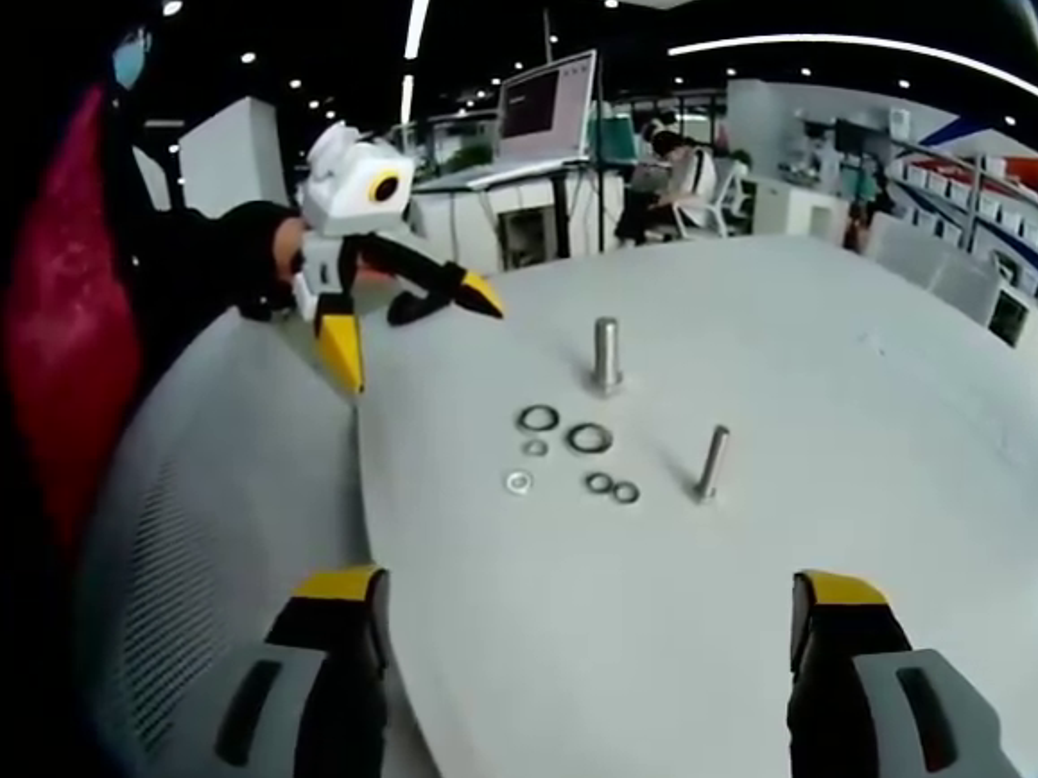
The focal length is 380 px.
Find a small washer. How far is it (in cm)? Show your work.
Location: (588, 438)
Endpoints: (567, 439), (612, 439)
Size in the image = 612 - 567 = 45 px
Physical size: about 3.4 cm
Distance = focal length * physical size / size in the image = 380 * 3.4 / 45 = 28.7 cm
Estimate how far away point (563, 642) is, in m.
0.17
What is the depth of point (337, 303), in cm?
18.2
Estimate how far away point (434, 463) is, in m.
0.28
